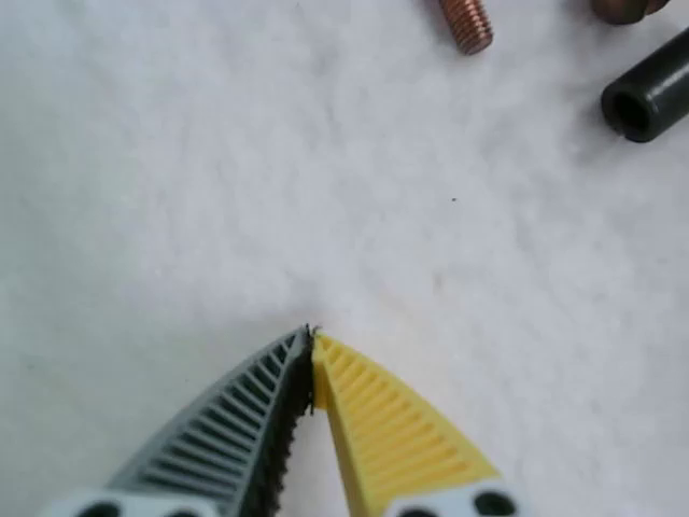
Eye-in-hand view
1. The surface at x=671, y=30 is how far from the surface at x=264, y=154 (centimetres)? Round it.
14
2. From where this photo was taken, how far away is the surface at x=324, y=360 (centimetres)? Round it.
12
3. Okay, the surface at x=170, y=108 versus the surface at x=266, y=439: which one's closer to the camera?
surface at x=266, y=439
4. Camera-to-sleeve at pixel x=646, y=99 range (centimetres)? Round it.
14
